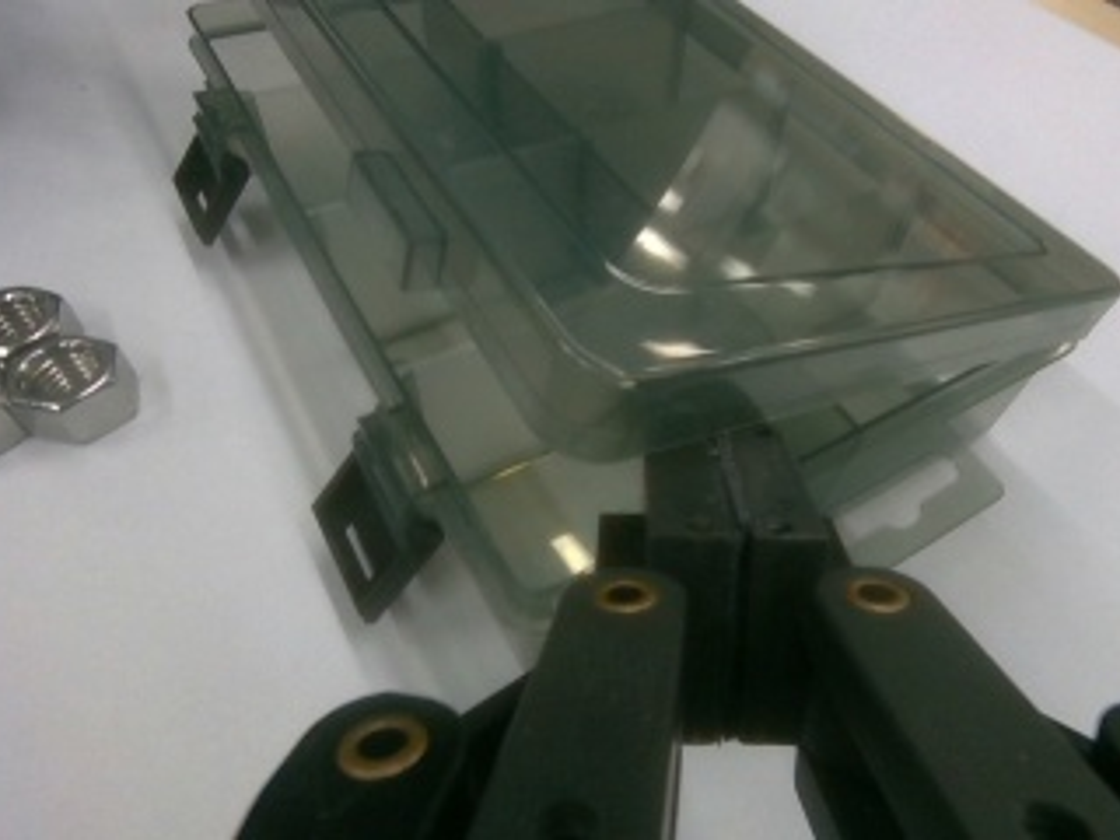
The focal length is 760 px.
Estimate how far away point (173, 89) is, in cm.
24.6
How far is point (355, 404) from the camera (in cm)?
17.3
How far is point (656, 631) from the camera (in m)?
0.066
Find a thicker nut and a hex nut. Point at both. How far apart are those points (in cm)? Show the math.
Thicker nut: pixel (15, 316), depth ≈ 17.0 cm
Hex nut: pixel (71, 376), depth ≈ 16.1 cm
Gap across the image ≈ 2.4 cm
Depth gap = 17.0 - 16.1 = 0.9 cm
Distance = sqrt(gap across the image^2 + depth gap^2) = sqrt(2.4^2 + 0.9^2) = 2.6 cm
